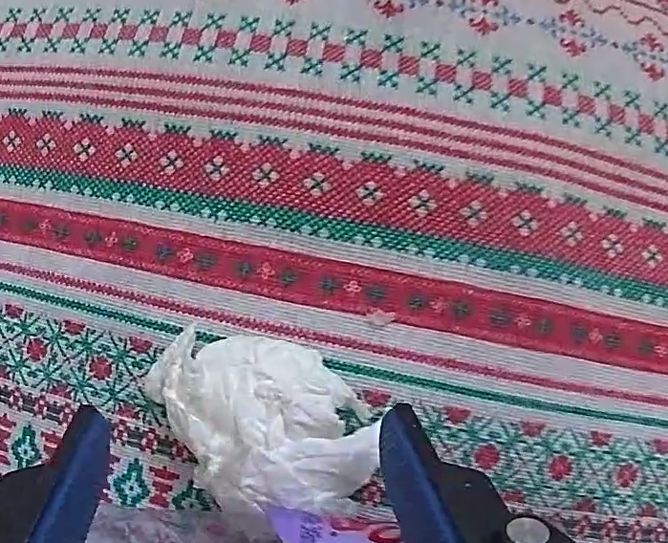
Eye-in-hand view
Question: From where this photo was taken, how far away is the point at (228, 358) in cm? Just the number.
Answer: 13.4

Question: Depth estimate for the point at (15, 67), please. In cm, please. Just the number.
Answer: 17.0

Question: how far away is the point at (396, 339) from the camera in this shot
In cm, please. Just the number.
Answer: 15.4

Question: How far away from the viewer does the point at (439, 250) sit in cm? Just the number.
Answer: 15.7

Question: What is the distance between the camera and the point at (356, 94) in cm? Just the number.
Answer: 16.3

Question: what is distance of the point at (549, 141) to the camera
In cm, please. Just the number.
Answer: 15.9

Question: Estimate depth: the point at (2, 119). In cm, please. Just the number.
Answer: 16.8

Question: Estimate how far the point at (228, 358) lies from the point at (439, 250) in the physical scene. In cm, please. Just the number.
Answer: 6.3

